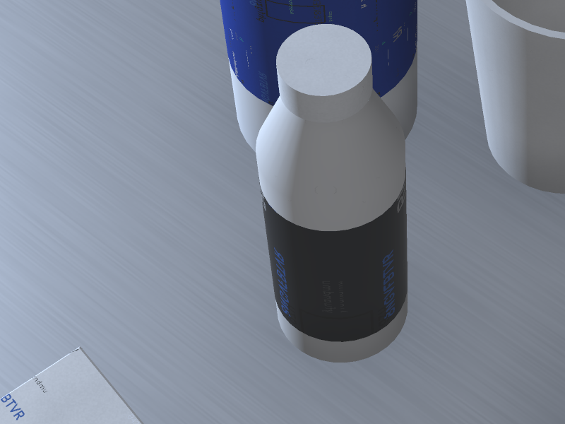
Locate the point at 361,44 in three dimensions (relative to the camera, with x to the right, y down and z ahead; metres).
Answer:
(0.025, -0.053, 0.513)

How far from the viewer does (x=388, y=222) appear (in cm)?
55.2

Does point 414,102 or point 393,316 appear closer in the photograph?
point 393,316

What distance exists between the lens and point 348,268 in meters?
0.56

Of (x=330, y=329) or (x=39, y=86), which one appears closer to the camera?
(x=330, y=329)

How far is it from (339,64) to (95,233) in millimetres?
181

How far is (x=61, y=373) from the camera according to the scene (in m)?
0.54

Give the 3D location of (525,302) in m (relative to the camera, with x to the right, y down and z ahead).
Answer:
(0.093, 0.034, 0.621)

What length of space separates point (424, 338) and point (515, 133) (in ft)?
0.28

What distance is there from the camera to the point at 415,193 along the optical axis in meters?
0.66

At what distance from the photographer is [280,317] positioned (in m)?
0.61

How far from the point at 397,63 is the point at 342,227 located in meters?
0.11

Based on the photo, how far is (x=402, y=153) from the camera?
0.54 metres

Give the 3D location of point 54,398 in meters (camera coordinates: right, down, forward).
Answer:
(-0.074, 0.061, 0.532)

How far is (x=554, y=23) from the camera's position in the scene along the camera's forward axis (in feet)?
2.17

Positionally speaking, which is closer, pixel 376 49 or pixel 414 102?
pixel 376 49

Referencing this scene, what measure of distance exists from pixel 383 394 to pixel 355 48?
149 millimetres

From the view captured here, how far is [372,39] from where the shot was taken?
0.60 meters

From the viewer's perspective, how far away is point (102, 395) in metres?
0.53

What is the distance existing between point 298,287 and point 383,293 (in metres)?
0.03

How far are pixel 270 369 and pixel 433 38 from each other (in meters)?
0.18

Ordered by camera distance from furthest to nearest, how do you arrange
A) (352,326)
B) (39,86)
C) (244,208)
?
(39,86) > (244,208) > (352,326)

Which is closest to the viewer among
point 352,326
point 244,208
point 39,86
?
point 352,326
